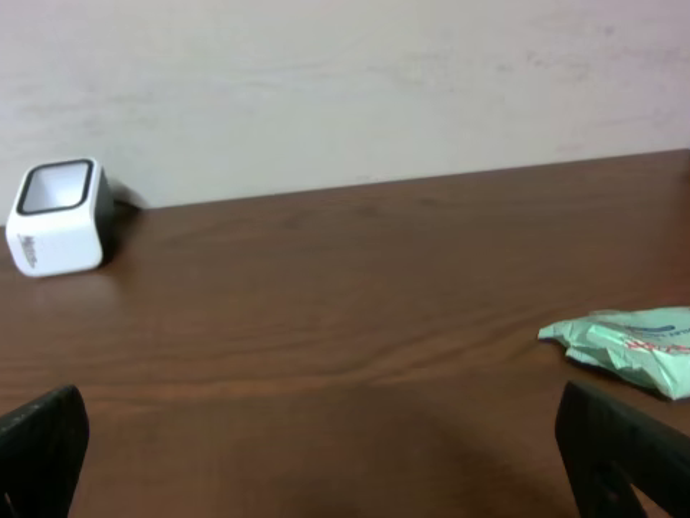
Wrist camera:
| the pale teal packet approach depth from the gripper tips | 6.3 inches. |
| lateral correction for the pale teal packet | Right. |
